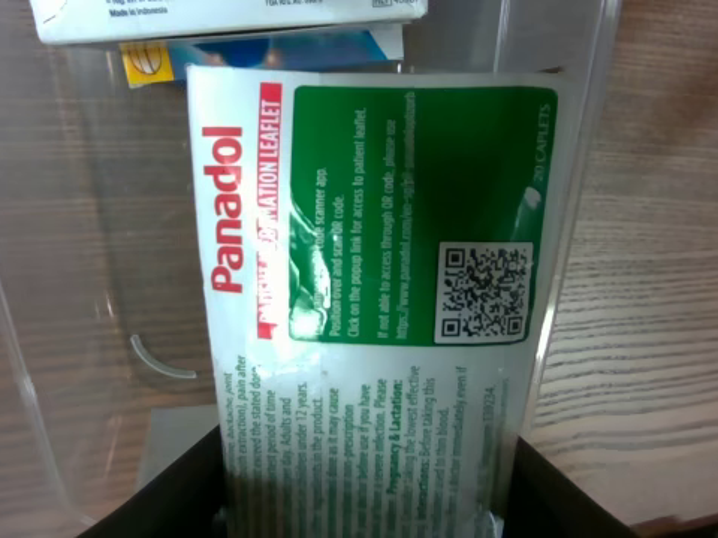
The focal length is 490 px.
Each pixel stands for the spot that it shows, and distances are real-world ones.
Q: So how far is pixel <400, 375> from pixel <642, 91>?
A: about 20.7 centimeters
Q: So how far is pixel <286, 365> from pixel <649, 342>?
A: about 26.6 centimeters
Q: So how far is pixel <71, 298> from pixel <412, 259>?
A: about 17.1 centimeters
